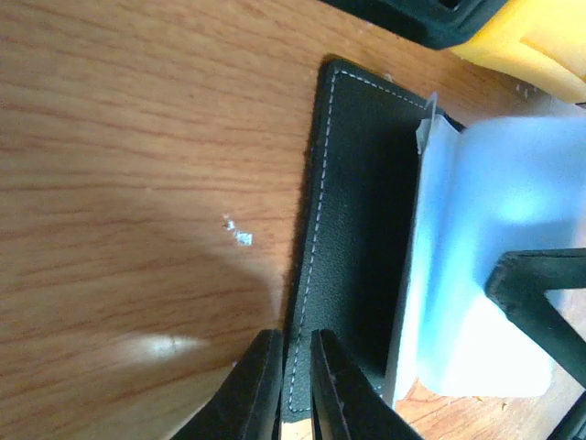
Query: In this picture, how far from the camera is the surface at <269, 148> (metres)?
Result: around 0.092 metres
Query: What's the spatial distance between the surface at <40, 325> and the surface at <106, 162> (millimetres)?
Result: around 32 millimetres
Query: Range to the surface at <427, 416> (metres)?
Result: around 0.170 metres
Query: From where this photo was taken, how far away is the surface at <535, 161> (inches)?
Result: around 4.3 inches
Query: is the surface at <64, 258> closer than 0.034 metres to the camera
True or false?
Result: false
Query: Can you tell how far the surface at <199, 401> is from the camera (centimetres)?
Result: around 8.8 centimetres
